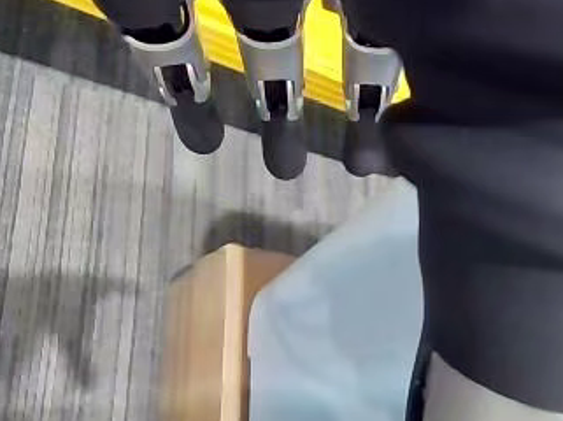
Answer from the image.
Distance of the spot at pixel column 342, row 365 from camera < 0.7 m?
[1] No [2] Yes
[2]
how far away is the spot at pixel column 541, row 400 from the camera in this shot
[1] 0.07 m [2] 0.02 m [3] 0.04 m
[1]
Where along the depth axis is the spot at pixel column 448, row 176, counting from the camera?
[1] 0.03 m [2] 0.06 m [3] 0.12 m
[2]
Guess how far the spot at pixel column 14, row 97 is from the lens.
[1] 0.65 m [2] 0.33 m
[1]
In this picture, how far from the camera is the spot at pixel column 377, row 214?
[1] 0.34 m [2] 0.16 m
[1]
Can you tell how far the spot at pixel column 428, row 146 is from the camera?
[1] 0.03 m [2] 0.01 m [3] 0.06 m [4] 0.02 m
[3]
